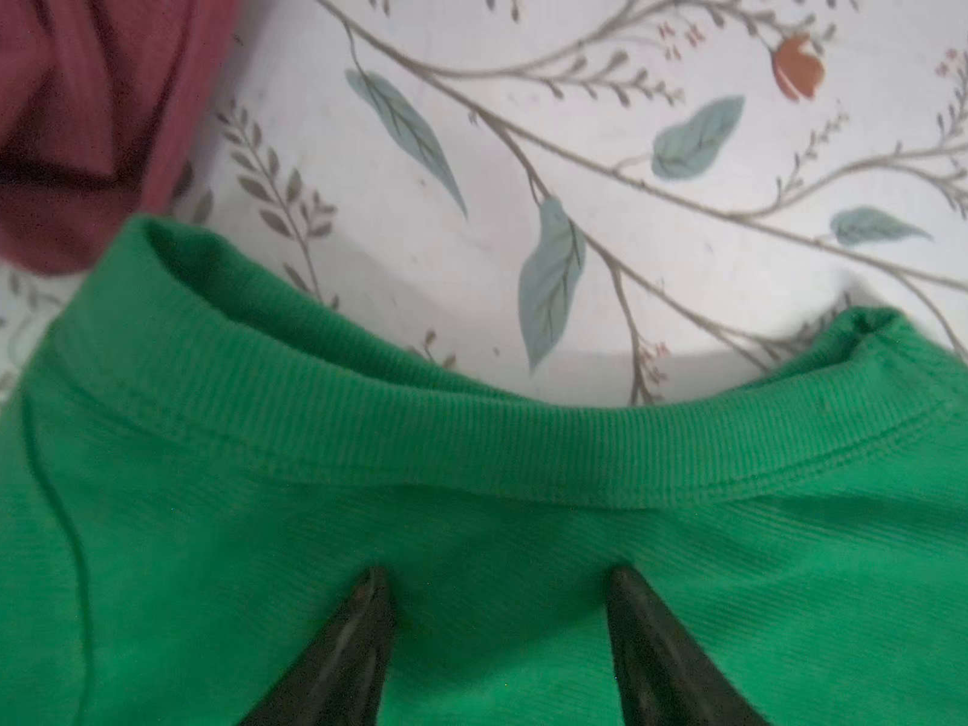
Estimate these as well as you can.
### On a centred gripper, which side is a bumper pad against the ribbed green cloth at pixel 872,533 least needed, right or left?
left

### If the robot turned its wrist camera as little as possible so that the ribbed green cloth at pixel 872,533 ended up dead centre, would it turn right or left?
right

